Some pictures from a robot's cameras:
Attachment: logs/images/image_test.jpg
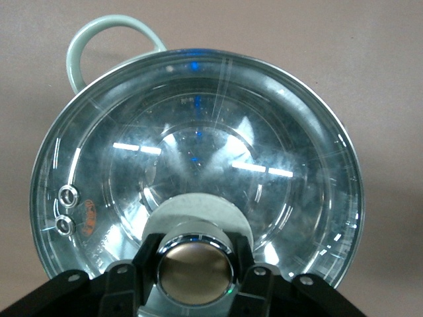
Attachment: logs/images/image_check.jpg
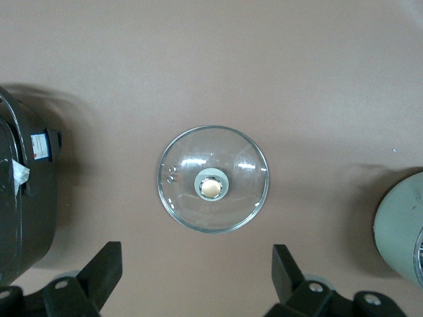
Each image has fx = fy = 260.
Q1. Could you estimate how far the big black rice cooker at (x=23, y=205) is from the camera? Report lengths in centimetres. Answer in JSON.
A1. {"result_cm": 42.6}

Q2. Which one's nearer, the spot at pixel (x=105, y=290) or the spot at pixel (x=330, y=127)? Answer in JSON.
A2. {"result": "spot at pixel (x=105, y=290)"}

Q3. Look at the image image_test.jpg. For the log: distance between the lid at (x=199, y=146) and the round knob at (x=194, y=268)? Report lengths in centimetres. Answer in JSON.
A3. {"result_cm": 10.6}

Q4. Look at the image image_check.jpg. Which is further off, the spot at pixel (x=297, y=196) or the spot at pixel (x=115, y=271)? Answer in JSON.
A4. {"result": "spot at pixel (x=297, y=196)"}

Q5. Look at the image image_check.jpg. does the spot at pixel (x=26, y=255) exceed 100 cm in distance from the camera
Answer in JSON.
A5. {"result": false}

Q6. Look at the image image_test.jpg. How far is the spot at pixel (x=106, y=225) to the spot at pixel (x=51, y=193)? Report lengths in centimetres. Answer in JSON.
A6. {"result_cm": 4.9}

